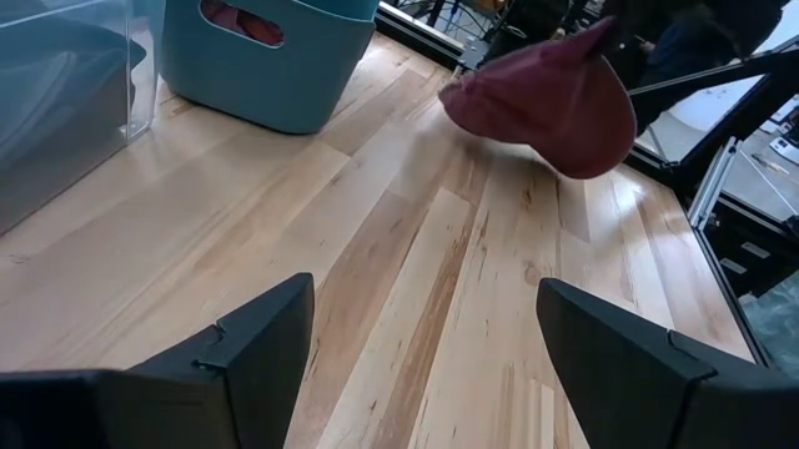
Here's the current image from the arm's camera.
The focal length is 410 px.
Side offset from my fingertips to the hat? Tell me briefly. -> Approximately 5.6 in to the right.
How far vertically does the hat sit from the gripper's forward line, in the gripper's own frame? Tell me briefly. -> You need 1.4 in up.
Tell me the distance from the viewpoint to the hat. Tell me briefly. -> About 16.7 in.
